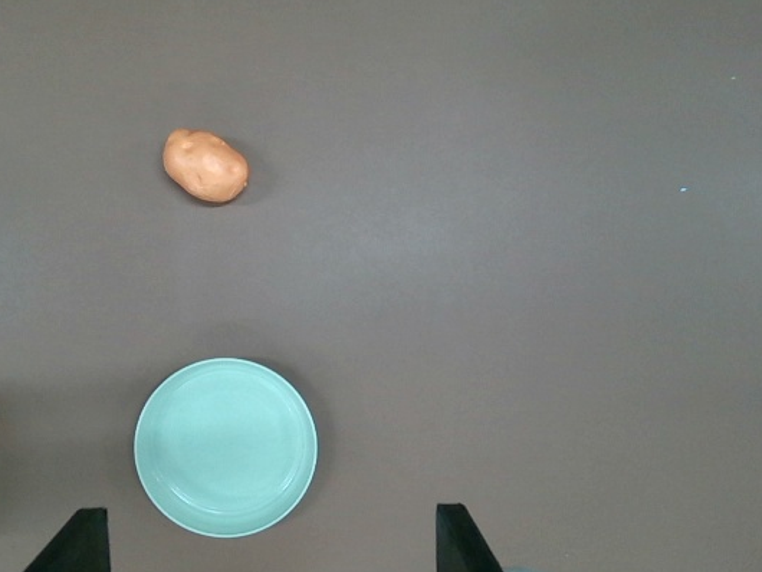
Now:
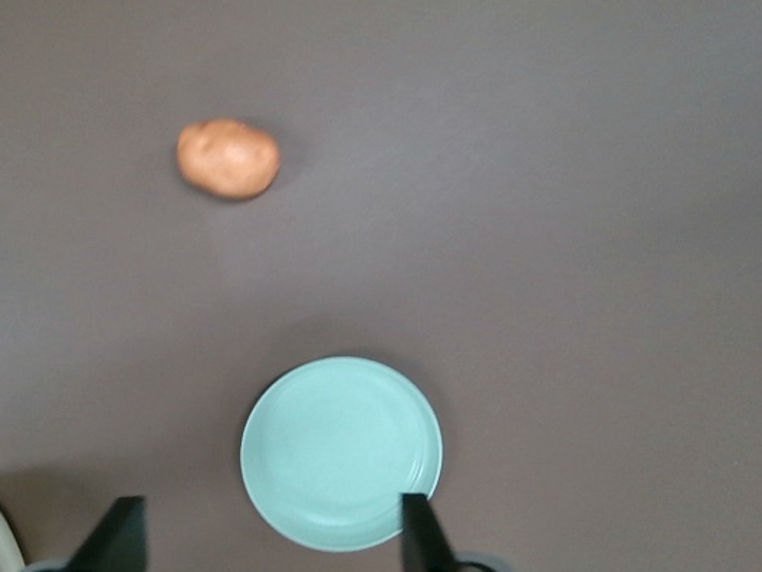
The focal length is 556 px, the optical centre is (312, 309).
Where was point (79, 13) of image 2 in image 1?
[121, 13]
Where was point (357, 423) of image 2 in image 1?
[249, 424]
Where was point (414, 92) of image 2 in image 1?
[377, 160]
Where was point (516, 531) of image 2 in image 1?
[362, 563]
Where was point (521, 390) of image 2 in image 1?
[399, 437]
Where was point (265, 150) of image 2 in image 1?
[236, 167]
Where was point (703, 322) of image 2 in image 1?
[569, 424]
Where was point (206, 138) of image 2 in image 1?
[190, 143]
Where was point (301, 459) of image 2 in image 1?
[190, 441]
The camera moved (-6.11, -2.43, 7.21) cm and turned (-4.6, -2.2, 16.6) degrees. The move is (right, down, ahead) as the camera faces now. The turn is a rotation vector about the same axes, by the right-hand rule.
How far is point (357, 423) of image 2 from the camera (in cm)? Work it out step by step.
Match in image 1: (249, 424)
Lens distortion: small
Corrected for the turn = (249, 424) rotated by (4.6, 2.2, -16.6) degrees = (299, 388)
Parallax in x = 299 - 357 = -58 px
Pixels from centre = 299 - 312 = -13 px
Depth = (focal length · move right - pixels from centre · move ahead) / parallax = (556 · (-6.11) - (-13) · 7.21) / (-58) = (-3397.16 - (-93.73)) / (-58) = -3303.43 / (-58) = 57.0 cm
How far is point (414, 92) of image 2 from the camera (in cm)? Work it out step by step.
Match in image 1: (377, 160)
Lens distortion: small
Corrected for the turn = (377, 160) rotated by (4.6, 2.2, -16.6) degrees = (347, 95)
Parallax in x = 347 - 414 = -67 px
Pixels from centre = 347 - 312 = 35 px
Depth = (focal length · move right - pixels from centre · move ahead) / parallax = (556 · (-6.11) - 35 · 7.21) / (-67) = (-3397.16 - 252.35) / (-67) = -3649.51 / (-67) = 54.5 cm
